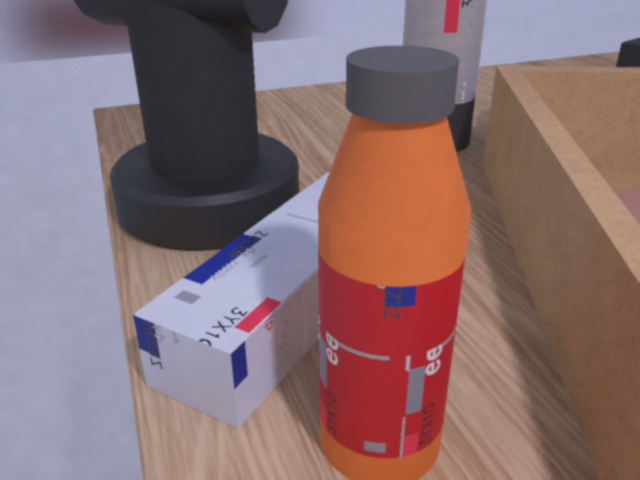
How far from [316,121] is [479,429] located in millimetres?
369

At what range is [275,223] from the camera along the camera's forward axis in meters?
0.302

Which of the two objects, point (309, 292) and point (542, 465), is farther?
point (309, 292)

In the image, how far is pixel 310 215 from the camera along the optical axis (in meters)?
0.309

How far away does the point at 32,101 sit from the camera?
338.3 cm

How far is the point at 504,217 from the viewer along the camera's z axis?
1.256 ft

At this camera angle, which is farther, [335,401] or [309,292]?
[309,292]

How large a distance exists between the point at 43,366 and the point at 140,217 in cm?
132.7

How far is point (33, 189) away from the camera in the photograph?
238.8 centimetres

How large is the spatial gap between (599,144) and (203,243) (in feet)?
0.941

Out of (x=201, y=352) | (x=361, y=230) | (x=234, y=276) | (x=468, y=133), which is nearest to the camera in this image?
(x=361, y=230)

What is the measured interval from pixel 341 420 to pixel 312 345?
0.077 meters

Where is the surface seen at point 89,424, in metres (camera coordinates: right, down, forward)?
(-0.505, 0.405, 1.337)

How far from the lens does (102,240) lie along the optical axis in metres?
2.038

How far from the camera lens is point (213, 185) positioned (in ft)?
1.154

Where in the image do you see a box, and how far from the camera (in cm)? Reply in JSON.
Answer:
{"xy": [238, 316], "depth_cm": 23.7}

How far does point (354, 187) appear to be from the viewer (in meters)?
0.167

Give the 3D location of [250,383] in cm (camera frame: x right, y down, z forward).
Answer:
(-2.7, 5.6, 23.8)
